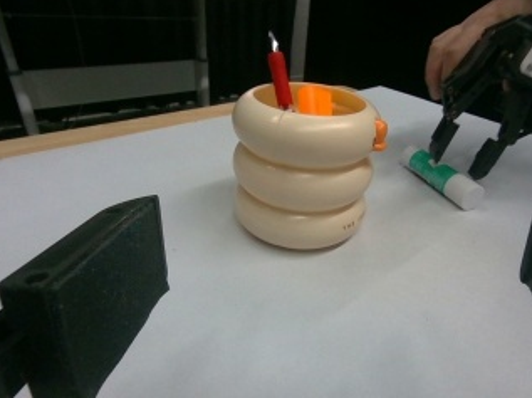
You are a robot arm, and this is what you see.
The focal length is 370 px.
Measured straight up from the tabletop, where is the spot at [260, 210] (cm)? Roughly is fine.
3 cm.

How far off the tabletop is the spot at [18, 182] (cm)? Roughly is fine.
0 cm.

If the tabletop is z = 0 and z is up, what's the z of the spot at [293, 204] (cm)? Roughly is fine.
4 cm.

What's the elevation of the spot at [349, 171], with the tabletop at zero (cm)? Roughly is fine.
6 cm.

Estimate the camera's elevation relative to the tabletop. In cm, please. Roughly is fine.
17 cm.

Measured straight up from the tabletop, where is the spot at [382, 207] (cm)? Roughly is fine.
0 cm.

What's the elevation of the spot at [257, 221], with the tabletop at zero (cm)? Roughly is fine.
2 cm.

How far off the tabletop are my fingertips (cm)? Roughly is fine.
10 cm.

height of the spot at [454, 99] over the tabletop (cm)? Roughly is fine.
9 cm.

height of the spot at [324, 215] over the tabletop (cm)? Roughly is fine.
3 cm.

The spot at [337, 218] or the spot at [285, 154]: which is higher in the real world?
The spot at [285, 154].

